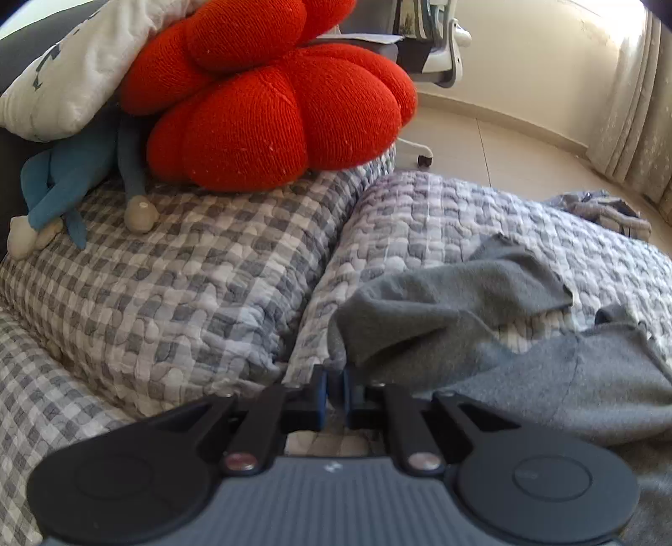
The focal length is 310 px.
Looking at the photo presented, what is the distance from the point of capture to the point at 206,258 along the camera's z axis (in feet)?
0.869

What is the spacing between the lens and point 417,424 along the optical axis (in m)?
0.075

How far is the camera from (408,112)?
33.4 centimetres

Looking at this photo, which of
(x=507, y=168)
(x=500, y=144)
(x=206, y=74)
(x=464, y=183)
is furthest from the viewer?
(x=500, y=144)

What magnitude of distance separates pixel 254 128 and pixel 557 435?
293 mm

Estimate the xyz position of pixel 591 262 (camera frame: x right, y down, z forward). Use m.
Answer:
(0.286, -0.037, 0.256)

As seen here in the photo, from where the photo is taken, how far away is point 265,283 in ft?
0.871

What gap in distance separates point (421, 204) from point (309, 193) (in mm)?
123

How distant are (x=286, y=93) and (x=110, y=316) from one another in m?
0.267

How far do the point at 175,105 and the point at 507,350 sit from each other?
41.3 cm

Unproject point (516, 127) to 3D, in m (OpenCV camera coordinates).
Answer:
(1.194, -1.088, 1.557)

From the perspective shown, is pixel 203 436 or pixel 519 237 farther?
pixel 519 237

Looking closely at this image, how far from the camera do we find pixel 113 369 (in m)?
0.217

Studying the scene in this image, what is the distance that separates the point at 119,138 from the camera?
1.078ft

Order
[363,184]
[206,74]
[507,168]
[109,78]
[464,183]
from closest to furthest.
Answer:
1. [109,78]
2. [206,74]
3. [464,183]
4. [363,184]
5. [507,168]

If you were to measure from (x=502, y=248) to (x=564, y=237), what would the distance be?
116mm

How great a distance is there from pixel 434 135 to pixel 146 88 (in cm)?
147.7

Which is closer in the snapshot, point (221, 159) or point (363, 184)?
point (221, 159)

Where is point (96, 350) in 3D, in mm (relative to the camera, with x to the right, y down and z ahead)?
(-216, 50, 227)

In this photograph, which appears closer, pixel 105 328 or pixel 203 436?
pixel 203 436

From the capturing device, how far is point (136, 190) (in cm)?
31.2

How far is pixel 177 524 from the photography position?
0.038m

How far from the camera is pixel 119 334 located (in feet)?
0.738
